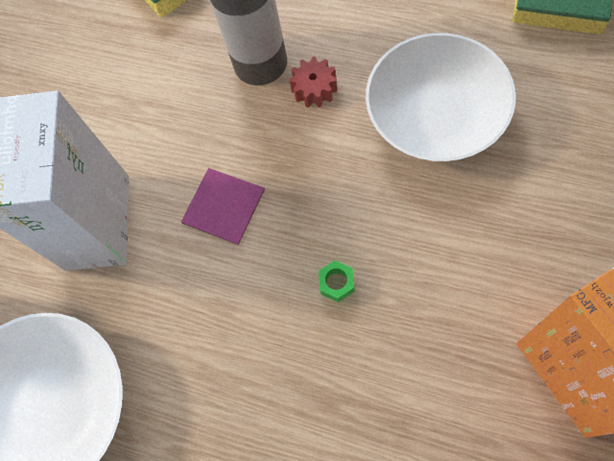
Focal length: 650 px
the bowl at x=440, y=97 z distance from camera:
67.0 centimeters.
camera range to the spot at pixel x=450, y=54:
66.8 centimeters.
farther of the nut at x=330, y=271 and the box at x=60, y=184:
The nut.
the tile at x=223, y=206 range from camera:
65.1 centimeters.
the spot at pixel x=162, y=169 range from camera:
67.7 centimeters.
